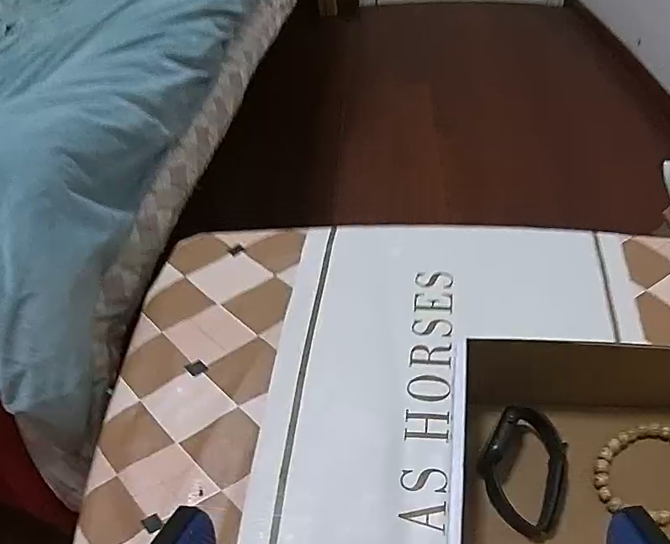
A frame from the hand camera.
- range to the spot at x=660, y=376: 26.5 centimetres
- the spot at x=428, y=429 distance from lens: 31.2 centimetres
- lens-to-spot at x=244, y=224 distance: 119.0 centimetres
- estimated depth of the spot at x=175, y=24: 63.4 centimetres
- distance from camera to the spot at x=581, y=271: 38.2 centimetres
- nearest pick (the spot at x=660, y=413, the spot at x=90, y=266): the spot at x=660, y=413
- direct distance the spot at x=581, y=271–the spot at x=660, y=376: 13.3 centimetres
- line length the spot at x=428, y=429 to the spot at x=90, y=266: 29.8 centimetres
